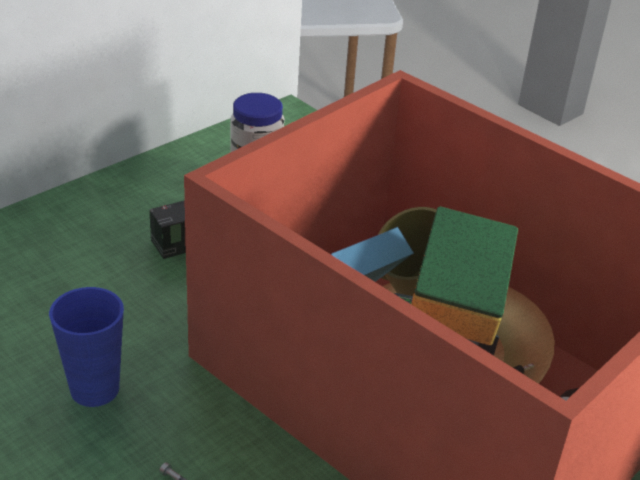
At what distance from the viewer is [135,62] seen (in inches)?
49.14

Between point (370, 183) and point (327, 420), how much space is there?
312 mm

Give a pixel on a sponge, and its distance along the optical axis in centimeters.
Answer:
(466,273), 85.4 centimeters

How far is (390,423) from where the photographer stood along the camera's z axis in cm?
84.3

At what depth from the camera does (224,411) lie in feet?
3.21

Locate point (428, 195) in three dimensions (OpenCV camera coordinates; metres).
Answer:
(0.118, -0.048, 1.115)

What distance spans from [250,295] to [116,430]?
0.19m

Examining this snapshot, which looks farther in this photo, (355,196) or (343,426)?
(355,196)

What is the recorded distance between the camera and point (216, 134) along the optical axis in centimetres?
137.5

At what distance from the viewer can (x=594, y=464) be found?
2.644 ft

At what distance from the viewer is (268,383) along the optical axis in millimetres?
951

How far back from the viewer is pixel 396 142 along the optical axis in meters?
1.11

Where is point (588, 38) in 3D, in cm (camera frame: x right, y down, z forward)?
(75.4, -56.6, 287.4)

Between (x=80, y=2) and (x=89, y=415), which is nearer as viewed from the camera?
(x=89, y=415)

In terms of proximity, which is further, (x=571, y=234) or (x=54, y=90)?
(x=54, y=90)

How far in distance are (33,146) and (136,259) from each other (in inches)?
7.55

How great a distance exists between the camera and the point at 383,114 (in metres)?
1.08

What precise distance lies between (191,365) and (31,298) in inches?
7.90
